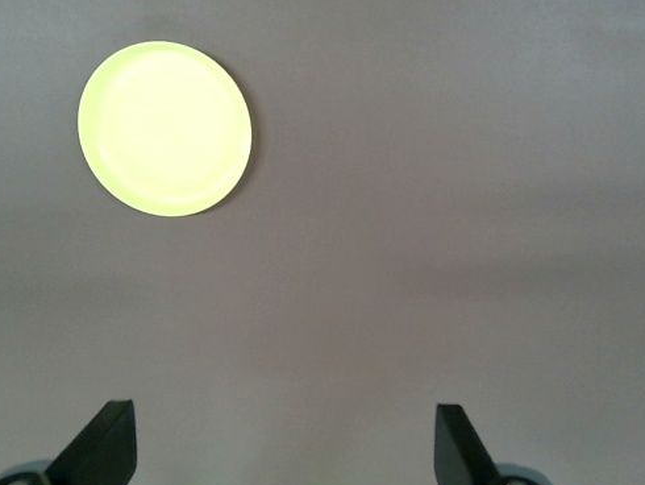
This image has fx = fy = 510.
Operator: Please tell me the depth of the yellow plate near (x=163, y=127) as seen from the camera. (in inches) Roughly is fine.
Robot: roughly 22 in
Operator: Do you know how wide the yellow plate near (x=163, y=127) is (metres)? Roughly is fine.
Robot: roughly 0.19 m
